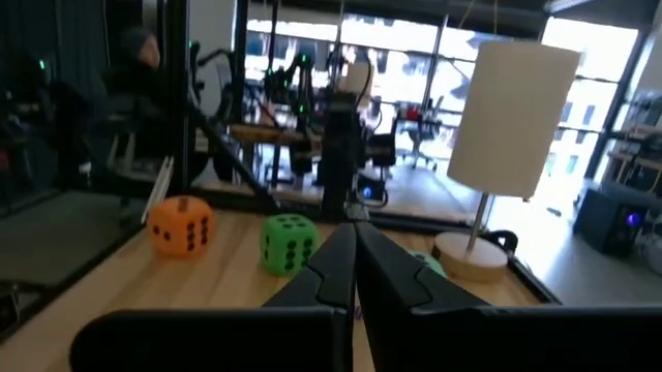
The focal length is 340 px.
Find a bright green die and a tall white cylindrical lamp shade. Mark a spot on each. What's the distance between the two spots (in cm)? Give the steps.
Bright green die: at (288, 238), depth ~ 53.2 cm
Tall white cylindrical lamp shade: at (522, 79), depth ~ 50.2 cm
Difference across the image ~ 43.2 cm
Depth difference = 53.2 - 50.2 = 3.0 cm
Distance = sqrt(difference across the image**2 + depth difference**2) = sqrt(43.2**2 + 3.0**2) = 43.3 cm
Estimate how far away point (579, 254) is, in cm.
301.8
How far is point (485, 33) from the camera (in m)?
4.263
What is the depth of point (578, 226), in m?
3.398
